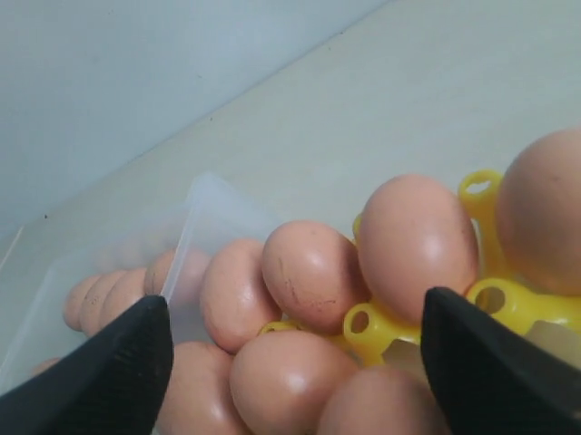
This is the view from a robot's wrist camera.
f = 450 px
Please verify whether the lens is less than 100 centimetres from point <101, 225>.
yes
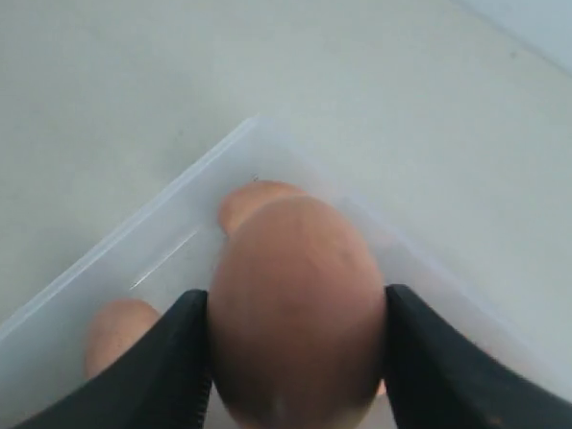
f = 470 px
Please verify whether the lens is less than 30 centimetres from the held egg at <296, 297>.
yes
